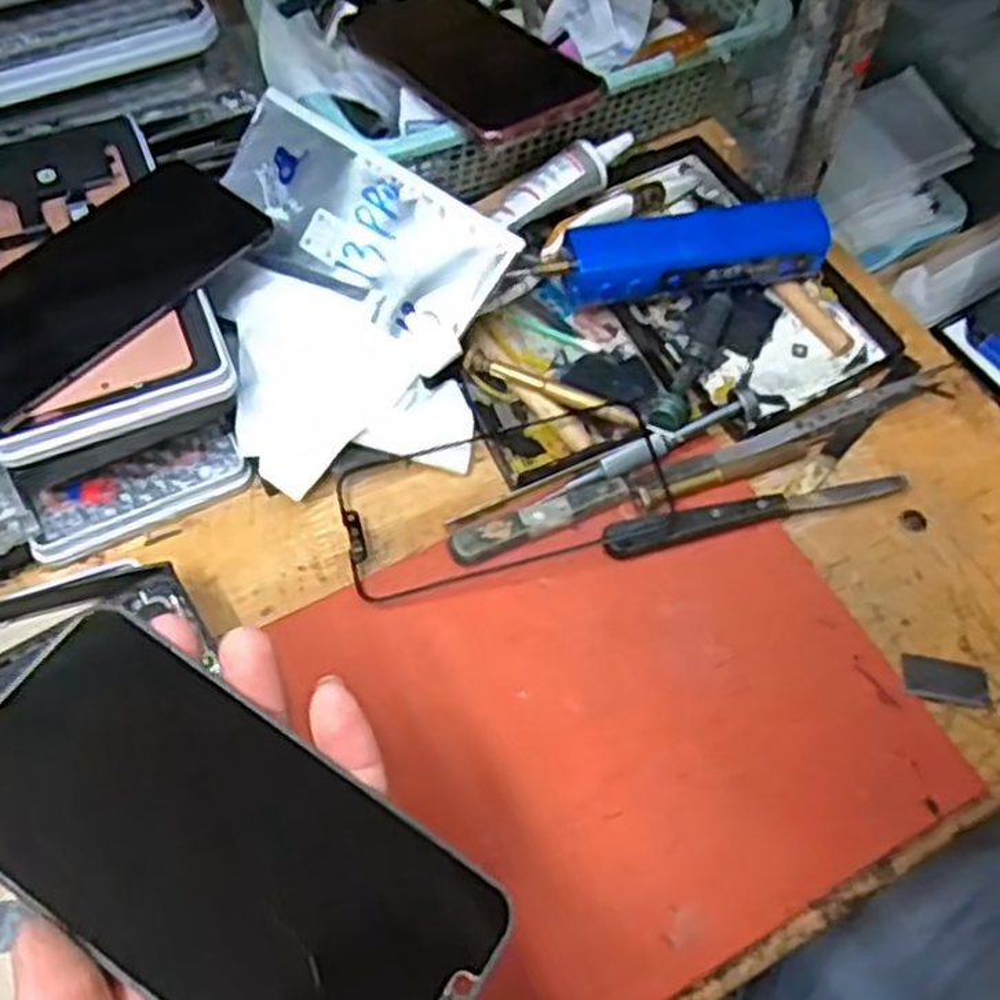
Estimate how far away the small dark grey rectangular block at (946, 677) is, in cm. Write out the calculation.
Edge pixels: (901, 673), (989, 688)
True size parallel to the image plane ~ 3.9 cm
Size in pixels = sqrt((989 - 901)**2 + (688 - 673)**2) = 89 px
Focal length ~ 970 px
Distance = focal length * true size / size in pixels = 970 * 3.9 / 89 = 42.5 cm
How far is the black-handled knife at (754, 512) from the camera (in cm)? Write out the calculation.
Edge pixels: (602, 547), (904, 476)
True size parallel to the image plane ~ 14.4 cm
Size in pixels = sqrt((904 - 602)**2 + (547 - 476)**2) = 310 px
Distance = focal length * true size / size in pixels = 970 * 14.4 / 310 = 45.1 cm
